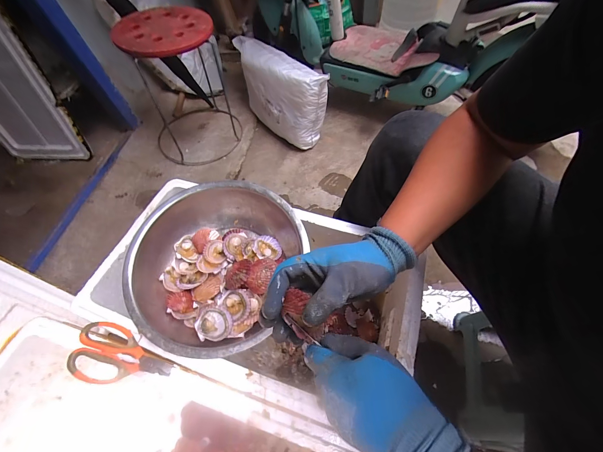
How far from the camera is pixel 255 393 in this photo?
0.481 meters

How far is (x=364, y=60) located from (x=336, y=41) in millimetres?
172

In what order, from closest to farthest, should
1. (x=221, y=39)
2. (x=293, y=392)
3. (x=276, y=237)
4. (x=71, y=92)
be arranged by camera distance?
1. (x=293, y=392)
2. (x=276, y=237)
3. (x=71, y=92)
4. (x=221, y=39)

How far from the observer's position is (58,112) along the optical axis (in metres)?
1.089

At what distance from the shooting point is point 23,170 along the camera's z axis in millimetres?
1141

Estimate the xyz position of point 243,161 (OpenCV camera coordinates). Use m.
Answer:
(-0.250, -0.280, 1.204)

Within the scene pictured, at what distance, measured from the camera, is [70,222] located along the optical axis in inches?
38.40

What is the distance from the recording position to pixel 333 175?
1.117m

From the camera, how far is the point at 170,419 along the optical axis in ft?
2.195

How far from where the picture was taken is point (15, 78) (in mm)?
1013

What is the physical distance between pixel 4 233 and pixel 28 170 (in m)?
0.285

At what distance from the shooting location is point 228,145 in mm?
1236

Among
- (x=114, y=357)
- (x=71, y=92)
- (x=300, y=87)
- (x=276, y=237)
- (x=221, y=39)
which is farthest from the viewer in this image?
(x=221, y=39)

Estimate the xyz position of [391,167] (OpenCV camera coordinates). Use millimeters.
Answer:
(153, -99, 469)

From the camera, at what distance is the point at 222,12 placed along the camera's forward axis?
1.550 m

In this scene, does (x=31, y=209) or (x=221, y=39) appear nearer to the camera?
(x=31, y=209)

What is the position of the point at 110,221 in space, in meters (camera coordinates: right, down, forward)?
(-0.707, -0.017, 1.027)

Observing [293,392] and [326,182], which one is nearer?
[293,392]

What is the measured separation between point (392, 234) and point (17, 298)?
0.844m

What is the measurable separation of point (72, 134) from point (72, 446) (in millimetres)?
1101

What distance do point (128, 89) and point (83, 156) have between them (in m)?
0.345

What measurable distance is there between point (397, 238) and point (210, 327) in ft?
1.381

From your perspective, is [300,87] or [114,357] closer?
[114,357]
